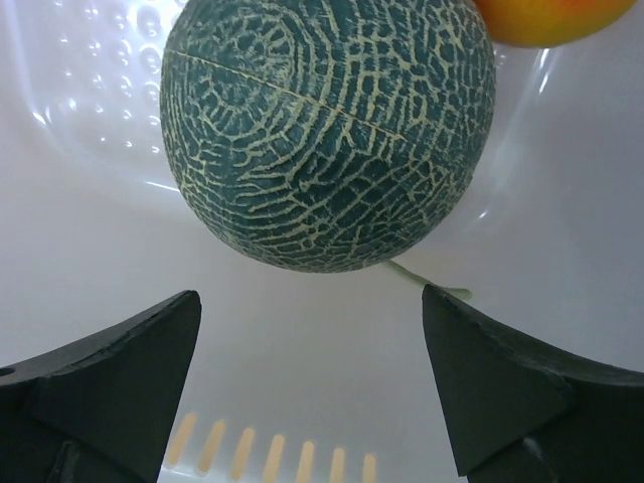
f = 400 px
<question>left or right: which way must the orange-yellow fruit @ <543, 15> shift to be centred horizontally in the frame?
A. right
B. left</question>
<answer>B.</answer>
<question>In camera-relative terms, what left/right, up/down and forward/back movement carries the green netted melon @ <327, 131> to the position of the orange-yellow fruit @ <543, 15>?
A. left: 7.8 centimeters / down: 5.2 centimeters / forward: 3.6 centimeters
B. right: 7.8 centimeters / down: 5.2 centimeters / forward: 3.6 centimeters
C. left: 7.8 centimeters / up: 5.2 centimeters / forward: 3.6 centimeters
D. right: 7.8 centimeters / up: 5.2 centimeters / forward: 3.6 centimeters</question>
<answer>D.</answer>
